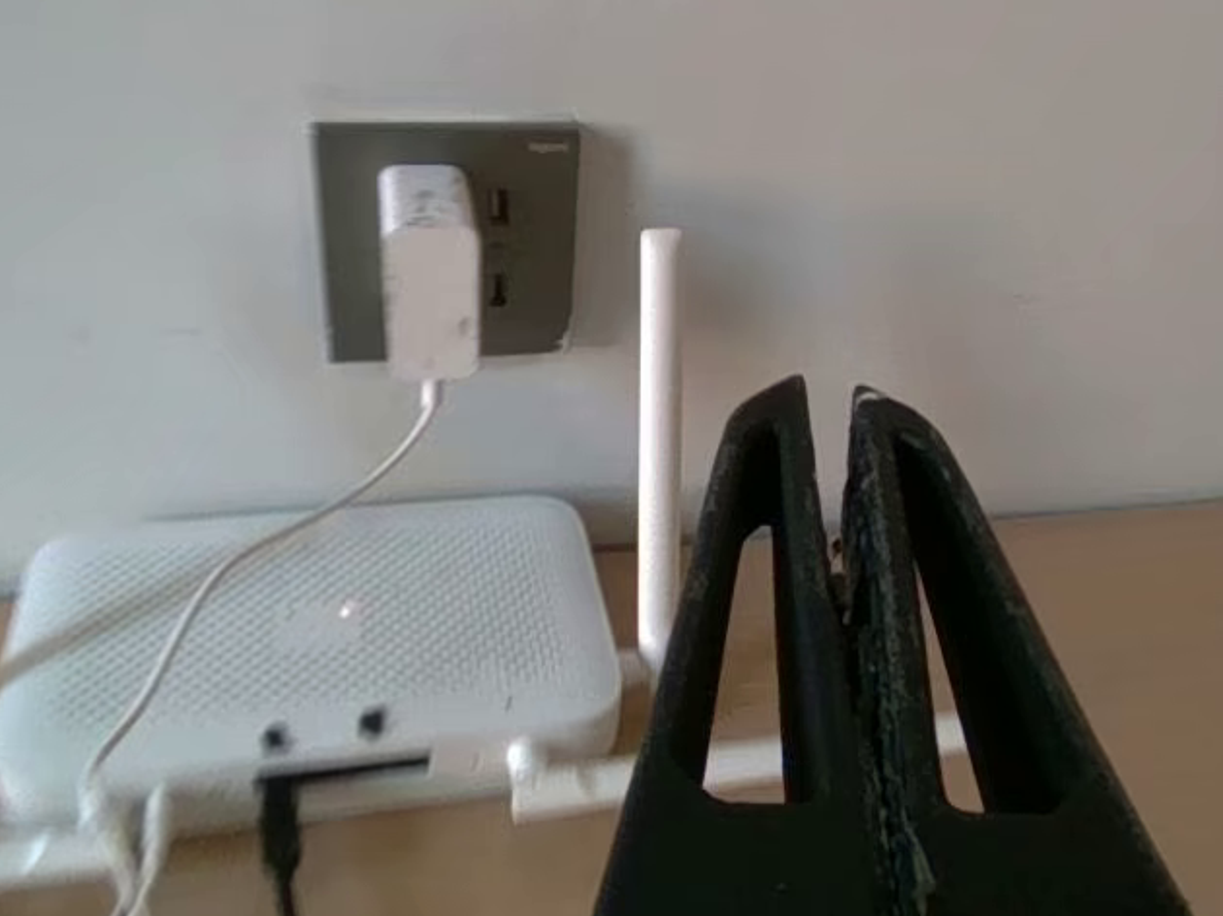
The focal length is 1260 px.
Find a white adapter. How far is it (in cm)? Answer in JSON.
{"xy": [431, 270], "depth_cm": 42.6}
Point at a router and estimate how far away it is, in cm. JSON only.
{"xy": [329, 627], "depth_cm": 44.3}
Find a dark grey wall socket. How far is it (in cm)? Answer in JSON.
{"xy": [542, 181], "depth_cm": 45.9}
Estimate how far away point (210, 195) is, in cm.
43.8
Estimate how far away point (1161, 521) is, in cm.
62.4
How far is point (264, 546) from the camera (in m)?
0.48
